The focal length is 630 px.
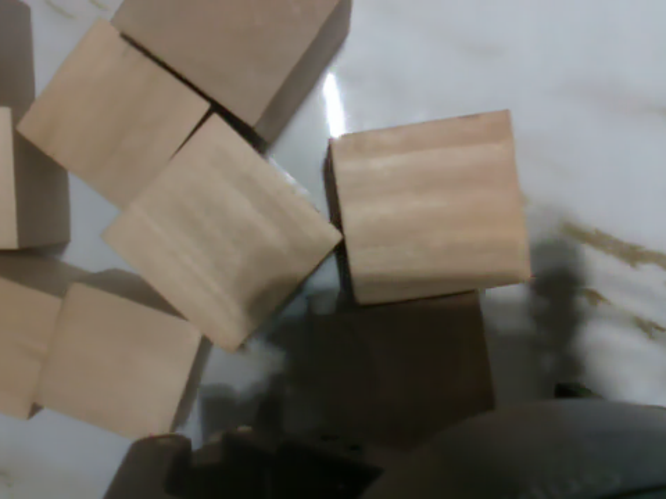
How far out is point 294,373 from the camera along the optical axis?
27.3 cm

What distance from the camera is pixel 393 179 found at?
0.211 m

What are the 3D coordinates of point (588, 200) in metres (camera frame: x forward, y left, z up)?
(0.271, -0.108, 0.021)

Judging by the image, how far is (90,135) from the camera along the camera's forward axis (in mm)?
217

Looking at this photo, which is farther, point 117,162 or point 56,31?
point 56,31

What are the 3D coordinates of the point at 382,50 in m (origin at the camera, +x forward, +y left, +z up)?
(0.265, -0.021, 0.083)

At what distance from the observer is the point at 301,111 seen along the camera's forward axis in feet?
0.873

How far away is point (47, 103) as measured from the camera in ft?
0.707

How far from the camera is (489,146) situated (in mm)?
211

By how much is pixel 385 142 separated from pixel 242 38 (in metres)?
0.058

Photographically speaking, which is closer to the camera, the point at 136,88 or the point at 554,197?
the point at 136,88

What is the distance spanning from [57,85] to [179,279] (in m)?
0.080

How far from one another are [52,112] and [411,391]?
6.18 inches

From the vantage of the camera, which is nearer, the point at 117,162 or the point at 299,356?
the point at 117,162

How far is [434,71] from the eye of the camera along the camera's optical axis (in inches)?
10.48

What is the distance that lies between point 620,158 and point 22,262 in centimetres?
24.8

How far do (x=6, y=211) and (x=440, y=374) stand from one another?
0.530 feet

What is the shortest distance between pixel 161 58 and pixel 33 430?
0.174 meters

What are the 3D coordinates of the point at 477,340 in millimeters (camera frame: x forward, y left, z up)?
(213, -49, -31)

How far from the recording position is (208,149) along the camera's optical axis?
8.23 inches

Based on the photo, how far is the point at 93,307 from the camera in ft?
0.723
